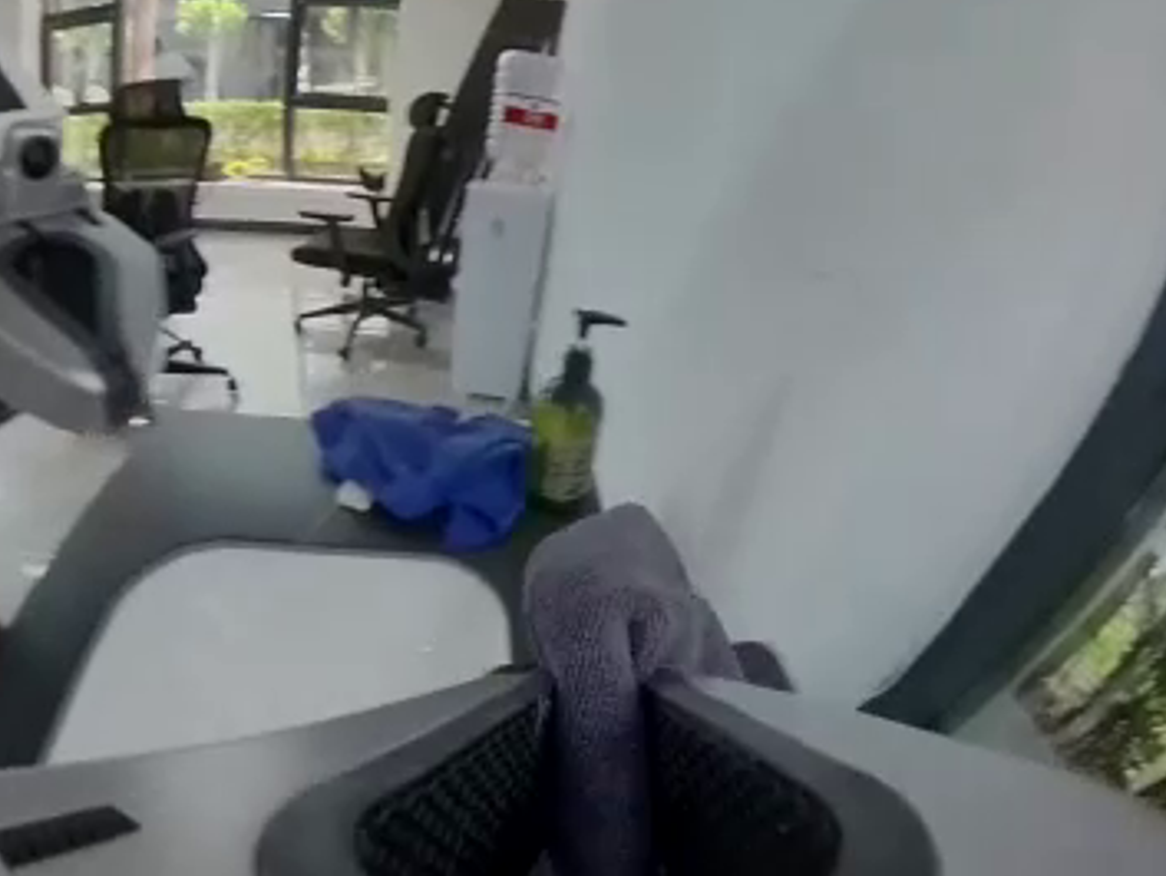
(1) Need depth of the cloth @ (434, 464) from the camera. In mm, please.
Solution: 411 mm
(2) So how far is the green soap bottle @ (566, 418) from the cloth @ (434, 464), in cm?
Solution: 12.0 cm
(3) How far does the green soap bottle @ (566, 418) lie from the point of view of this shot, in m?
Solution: 0.411 m
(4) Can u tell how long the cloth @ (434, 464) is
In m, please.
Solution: 0.180 m
